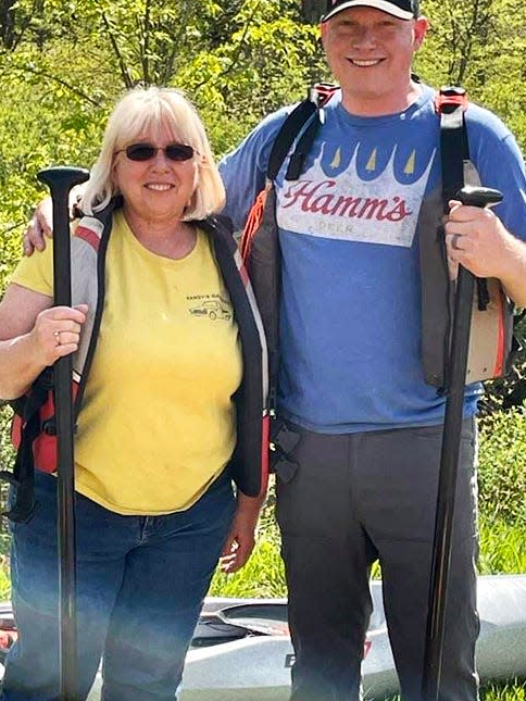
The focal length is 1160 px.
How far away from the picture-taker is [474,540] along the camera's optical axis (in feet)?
9.22

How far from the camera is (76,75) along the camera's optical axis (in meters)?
9.27

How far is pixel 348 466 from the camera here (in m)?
2.76

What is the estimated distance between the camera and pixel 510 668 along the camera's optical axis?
162 inches

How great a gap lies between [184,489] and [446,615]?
2.29 ft

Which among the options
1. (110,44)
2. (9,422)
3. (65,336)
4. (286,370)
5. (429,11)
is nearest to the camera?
(65,336)

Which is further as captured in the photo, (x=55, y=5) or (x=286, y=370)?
(x=55, y=5)

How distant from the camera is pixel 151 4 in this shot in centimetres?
827

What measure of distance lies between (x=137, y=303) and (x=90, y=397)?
235 millimetres

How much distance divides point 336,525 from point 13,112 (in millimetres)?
12141

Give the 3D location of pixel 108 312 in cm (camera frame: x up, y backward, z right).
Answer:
(8, -257, -34)

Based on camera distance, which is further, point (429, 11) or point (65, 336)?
point (429, 11)

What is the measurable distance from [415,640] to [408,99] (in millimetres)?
1311

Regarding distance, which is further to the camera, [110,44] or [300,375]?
[110,44]

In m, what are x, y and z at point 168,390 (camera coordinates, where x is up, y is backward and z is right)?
(-0.09, -2.59, -0.21)

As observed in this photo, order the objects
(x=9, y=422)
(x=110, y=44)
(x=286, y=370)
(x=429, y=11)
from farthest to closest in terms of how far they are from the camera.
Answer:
(x=429, y=11) → (x=110, y=44) → (x=9, y=422) → (x=286, y=370)

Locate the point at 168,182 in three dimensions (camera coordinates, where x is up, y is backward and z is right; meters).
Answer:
(0.38, -2.64, -0.21)

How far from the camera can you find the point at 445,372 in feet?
8.82

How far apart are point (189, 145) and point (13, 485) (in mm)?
879

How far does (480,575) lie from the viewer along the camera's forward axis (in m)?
5.04

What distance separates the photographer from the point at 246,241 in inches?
113

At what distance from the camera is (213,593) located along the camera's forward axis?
487 centimetres

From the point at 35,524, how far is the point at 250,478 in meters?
0.52
